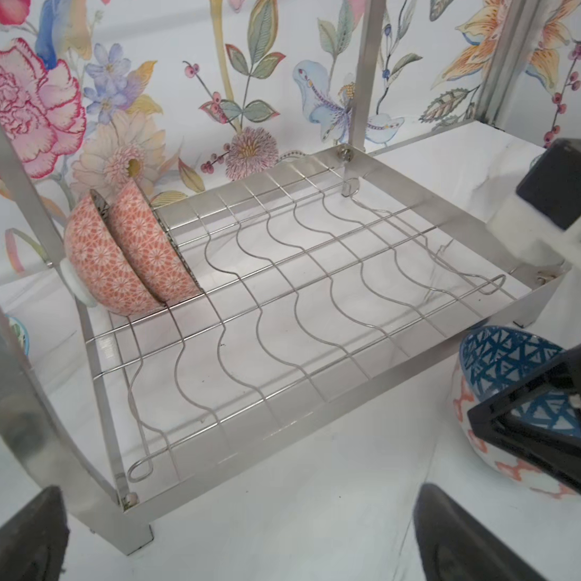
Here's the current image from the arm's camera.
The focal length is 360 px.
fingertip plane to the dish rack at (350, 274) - 0.299 m
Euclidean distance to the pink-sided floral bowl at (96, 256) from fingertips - 0.230 m
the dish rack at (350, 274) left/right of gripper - right
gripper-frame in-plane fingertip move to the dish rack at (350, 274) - 0.118 m right / 0.060 m down
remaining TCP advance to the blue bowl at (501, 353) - 0.132 m
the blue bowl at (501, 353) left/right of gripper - right
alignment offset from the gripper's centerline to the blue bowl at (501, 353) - 0.170 m right / 0.044 m down
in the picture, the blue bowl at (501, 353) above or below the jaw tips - above
